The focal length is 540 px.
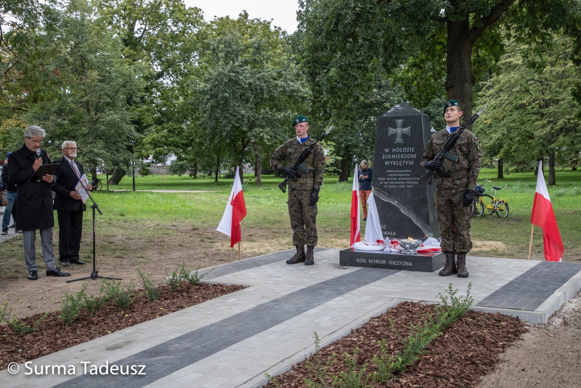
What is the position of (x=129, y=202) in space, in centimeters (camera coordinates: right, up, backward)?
(-678, -37, -2291)

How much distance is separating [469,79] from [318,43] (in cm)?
451

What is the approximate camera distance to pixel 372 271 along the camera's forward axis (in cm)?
833

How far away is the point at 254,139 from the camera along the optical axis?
3806cm

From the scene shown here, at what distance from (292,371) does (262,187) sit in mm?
34577

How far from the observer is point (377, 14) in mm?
14547

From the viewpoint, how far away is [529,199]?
24.1 meters

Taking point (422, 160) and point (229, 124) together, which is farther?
point (229, 124)

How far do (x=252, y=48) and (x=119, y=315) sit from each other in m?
35.3

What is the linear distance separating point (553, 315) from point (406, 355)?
2.51m

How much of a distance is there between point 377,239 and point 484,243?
4.47m

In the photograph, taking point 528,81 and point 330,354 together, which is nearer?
point 330,354

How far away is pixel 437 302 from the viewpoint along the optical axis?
6137mm

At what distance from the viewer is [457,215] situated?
303 inches

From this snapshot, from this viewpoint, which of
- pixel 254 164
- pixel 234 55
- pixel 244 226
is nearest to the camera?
pixel 244 226

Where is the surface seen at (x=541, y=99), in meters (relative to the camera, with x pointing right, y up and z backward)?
(15.01, 5.61, -32.41)

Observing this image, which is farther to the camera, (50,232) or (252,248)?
(252,248)

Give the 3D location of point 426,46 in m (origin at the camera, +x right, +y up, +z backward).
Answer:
(4.47, 4.84, -17.86)

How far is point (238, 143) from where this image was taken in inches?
1693

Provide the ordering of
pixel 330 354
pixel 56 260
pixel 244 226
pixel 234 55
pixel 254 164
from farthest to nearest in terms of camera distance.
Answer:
pixel 254 164 > pixel 234 55 > pixel 244 226 > pixel 56 260 > pixel 330 354

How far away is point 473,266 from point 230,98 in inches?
1204

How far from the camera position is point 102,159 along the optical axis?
30484 millimetres

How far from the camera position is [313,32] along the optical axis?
16078 mm
